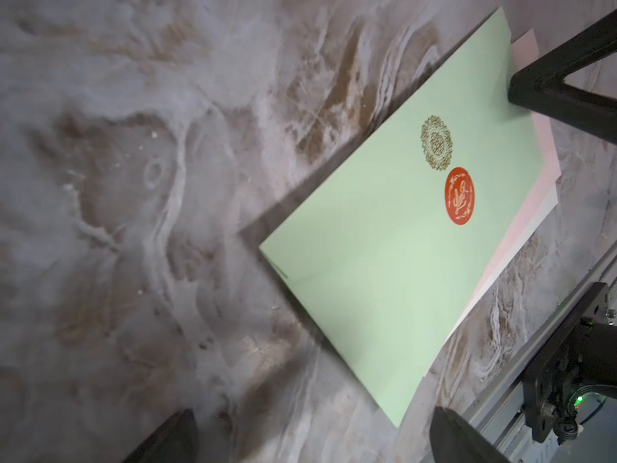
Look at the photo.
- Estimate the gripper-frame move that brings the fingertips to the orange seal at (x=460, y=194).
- right 3.5 inches; up 1.8 inches; forward 4.2 inches
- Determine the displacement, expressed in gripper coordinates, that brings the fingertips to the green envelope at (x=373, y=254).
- right 1.1 inches; up 1.2 inches; forward 2.4 inches
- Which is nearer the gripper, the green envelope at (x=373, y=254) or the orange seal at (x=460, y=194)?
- the green envelope
